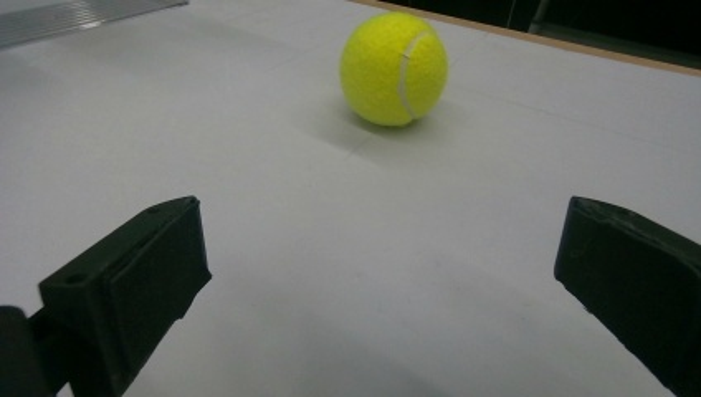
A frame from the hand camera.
- camera proximity the surface at (632, 296) vs the surface at (414, 71): the surface at (632, 296)
- the surface at (650, 313) z-depth: 0.069 m
- Distance (the surface at (93, 278), the surface at (414, 71)): 0.178 m
- the surface at (227, 243) z distance from camera: 0.161 m
- depth at the surface at (433, 212): 0.182 m
